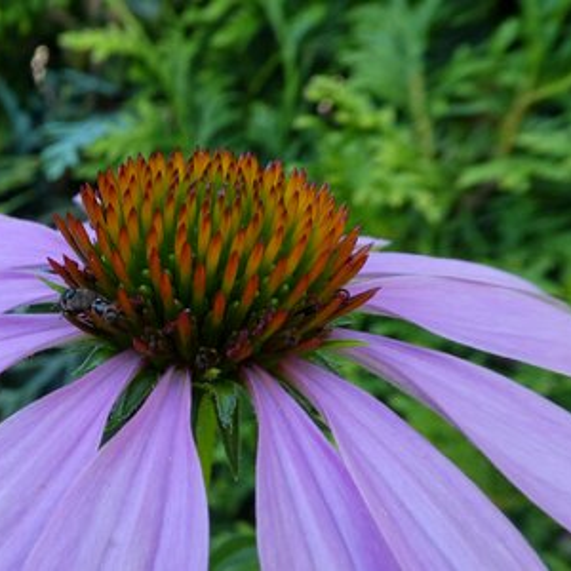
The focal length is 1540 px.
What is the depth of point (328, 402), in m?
0.144
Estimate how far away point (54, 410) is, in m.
0.141
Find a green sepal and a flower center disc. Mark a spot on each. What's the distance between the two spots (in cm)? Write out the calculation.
Green sepal: pixel (229, 421), depth ~ 14.1 cm
Flower center disc: pixel (210, 261), depth ~ 15.5 cm
Difference in the image plane ~ 1.5 cm
Depth difference = 15.5 - 14.1 = 1.4 cm
Straight-line distance = sqrt(difference in the image plane**2 + depth difference**2) = sqrt(1.5**2 + 1.4**2) = 2.1 cm
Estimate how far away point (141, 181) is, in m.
0.166
